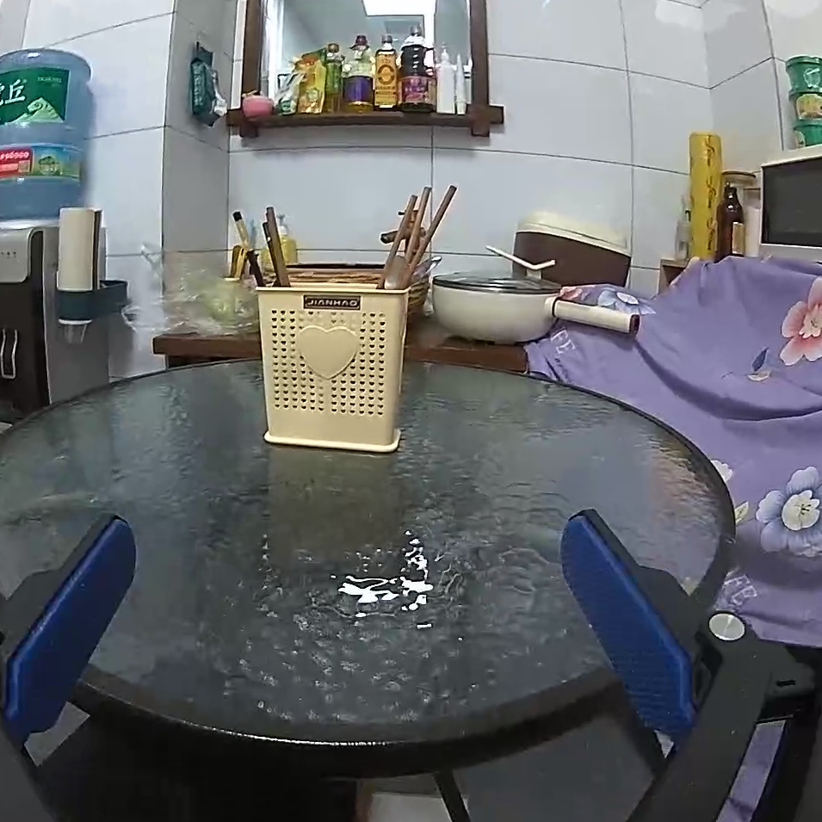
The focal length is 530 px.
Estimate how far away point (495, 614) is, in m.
0.270
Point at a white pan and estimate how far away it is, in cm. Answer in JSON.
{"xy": [508, 312], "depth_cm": 100.5}
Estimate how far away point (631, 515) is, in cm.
36.9
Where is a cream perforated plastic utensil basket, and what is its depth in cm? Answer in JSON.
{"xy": [336, 338], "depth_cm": 48.9}
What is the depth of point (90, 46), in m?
1.056
